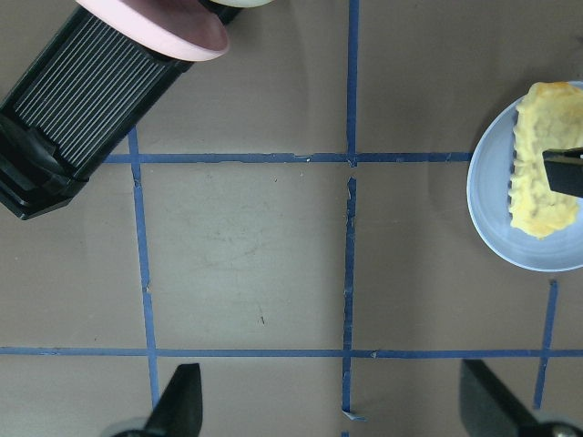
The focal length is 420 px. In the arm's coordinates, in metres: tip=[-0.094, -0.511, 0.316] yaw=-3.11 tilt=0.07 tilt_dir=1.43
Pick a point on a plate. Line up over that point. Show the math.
Plate: at (557, 252)
Spot straight below the gripper: (310, 217)
Error right in the image: about 0.279 m
Error up in the image: about -0.046 m
Image right, in the arm's axes = (cos(yaw), sin(yaw)) = (cos(-3.11), sin(-3.11)) = (-1.000, -0.032)
Image up, in the arm's axes = (-sin(yaw), cos(yaw)) = (0.032, -1.000)
Move = error right * image right + error up * image up = 0.279 * (-1.000, -0.032) + (-0.046) * (0.032, -1.000) = (-0.280, 0.037) m
Goal = tip + move = (-0.094, -0.511) + (-0.280, 0.037) = (-0.374, -0.474) m
Distance to move = sqrt((-0.280)^2 + 0.037^2) = 0.282 m
Lined up before the move (within 0.02 m)? 0.282 >= 0.02, so no
